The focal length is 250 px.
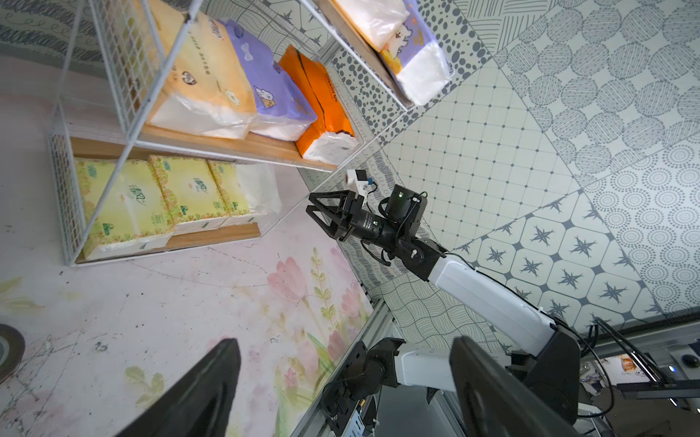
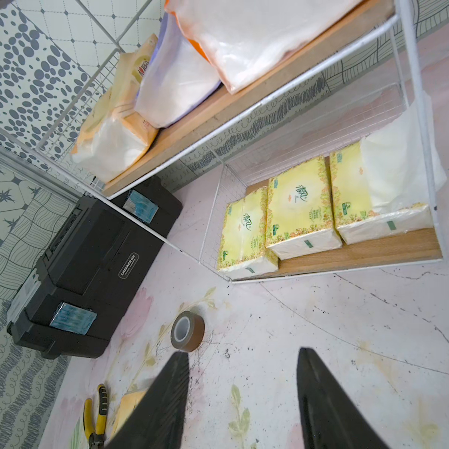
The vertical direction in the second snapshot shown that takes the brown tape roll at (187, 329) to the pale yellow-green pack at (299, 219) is up.
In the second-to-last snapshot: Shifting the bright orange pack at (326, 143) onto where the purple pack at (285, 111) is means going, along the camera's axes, 4.9 centimeters to the left, 2.5 centimeters up and 4.9 centimeters back.
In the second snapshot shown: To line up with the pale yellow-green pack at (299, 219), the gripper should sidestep right.
